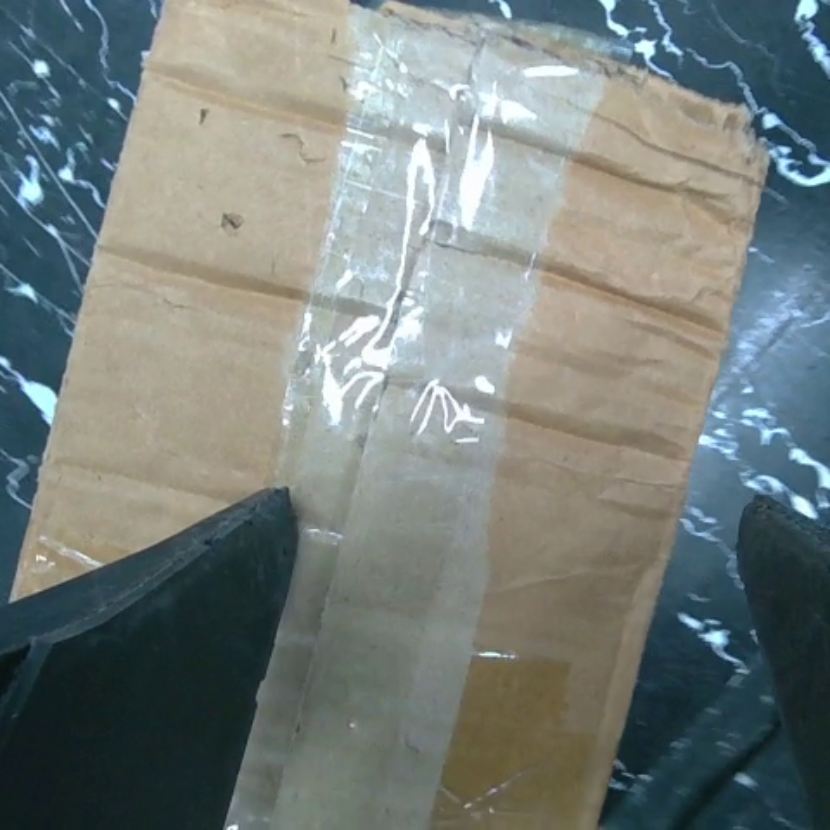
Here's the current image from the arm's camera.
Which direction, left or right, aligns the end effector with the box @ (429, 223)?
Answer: Left
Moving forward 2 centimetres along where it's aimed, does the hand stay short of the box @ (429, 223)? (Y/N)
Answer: Y
